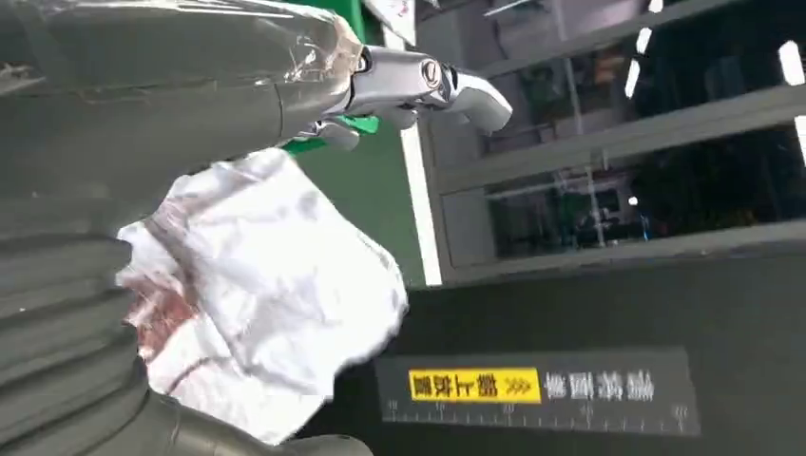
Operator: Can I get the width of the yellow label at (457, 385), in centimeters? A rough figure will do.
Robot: 2 centimeters
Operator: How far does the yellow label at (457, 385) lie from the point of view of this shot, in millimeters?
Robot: 283 millimeters
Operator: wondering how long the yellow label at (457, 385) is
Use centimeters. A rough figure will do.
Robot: 9 centimeters
